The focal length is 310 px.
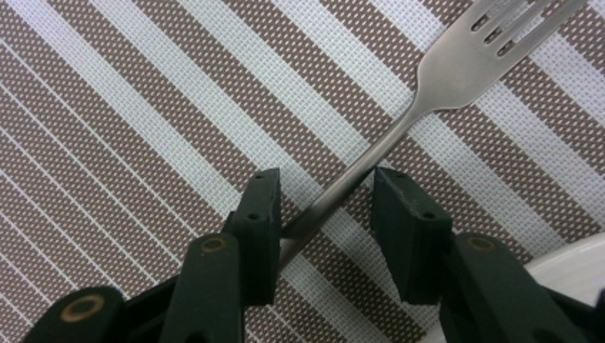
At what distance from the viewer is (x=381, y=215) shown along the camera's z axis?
0.290 ft

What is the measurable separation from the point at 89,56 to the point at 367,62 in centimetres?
10.4

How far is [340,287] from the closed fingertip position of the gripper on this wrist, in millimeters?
35

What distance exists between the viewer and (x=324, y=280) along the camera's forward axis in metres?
0.114

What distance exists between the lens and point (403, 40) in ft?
0.349

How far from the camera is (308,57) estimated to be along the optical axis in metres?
0.109

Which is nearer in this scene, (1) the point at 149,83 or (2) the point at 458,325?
(2) the point at 458,325

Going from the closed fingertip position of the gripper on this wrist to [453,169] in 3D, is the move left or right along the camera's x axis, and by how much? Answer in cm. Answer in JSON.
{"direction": "right", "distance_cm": 4.3}

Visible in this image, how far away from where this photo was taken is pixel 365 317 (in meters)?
0.114

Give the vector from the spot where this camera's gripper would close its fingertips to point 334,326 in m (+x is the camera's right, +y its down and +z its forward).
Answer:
(0.002, 0.050, 0.001)

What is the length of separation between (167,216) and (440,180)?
101mm

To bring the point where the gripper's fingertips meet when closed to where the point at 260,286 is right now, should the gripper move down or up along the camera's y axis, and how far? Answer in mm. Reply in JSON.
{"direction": "down", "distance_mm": 19}

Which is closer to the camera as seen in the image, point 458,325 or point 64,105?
point 458,325

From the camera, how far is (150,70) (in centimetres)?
11.4

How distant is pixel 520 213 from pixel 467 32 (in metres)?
0.065

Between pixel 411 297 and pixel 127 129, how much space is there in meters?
0.111

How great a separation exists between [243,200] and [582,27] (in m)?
0.123

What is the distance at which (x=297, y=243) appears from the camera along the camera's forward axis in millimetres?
105

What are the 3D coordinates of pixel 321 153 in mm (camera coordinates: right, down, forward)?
(7, -6, 111)

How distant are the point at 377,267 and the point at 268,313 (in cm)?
4.4

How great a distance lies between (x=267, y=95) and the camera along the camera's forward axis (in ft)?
0.365

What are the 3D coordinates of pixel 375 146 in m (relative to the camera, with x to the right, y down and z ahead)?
(0.026, -0.009, 0.108)

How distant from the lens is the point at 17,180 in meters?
0.122

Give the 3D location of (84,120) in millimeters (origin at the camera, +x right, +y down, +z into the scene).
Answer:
(-83, -20, 118)
